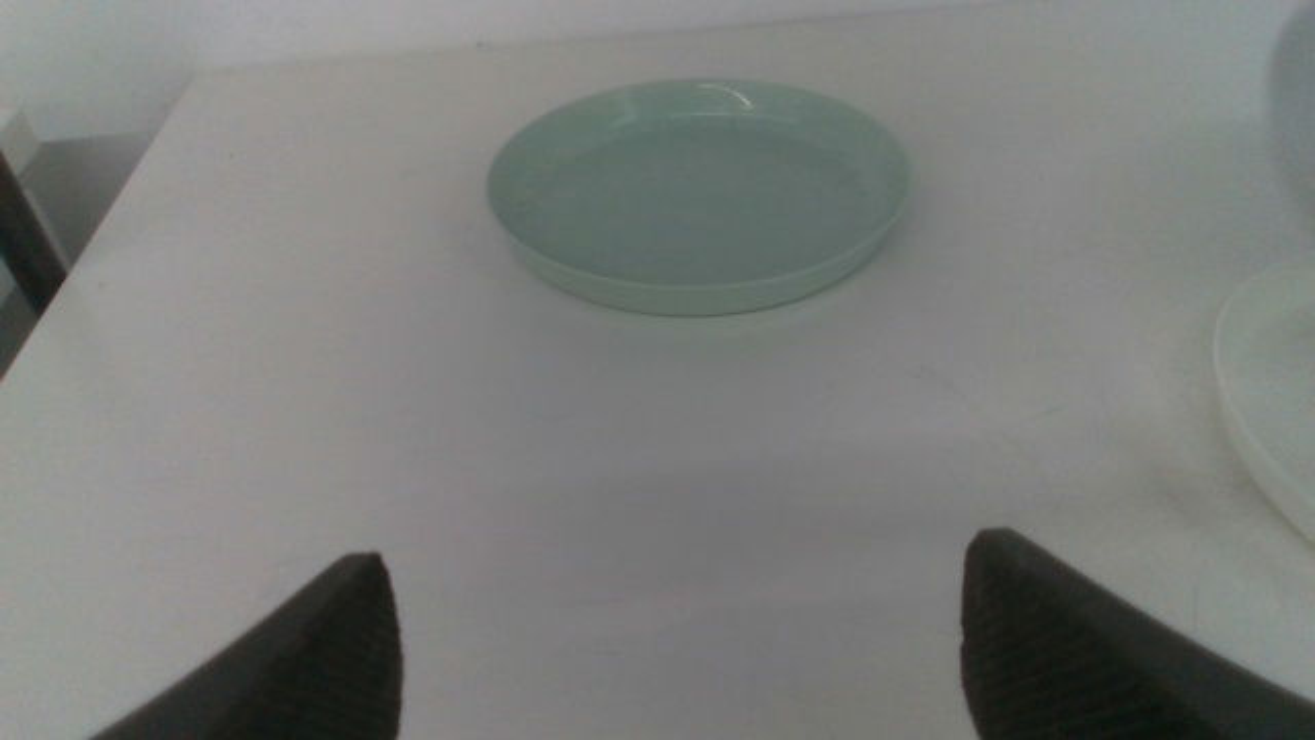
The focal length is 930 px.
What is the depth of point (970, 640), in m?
0.12
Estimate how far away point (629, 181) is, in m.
0.45
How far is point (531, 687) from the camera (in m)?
0.24
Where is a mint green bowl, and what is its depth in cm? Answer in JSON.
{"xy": [699, 190], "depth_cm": 43.5}
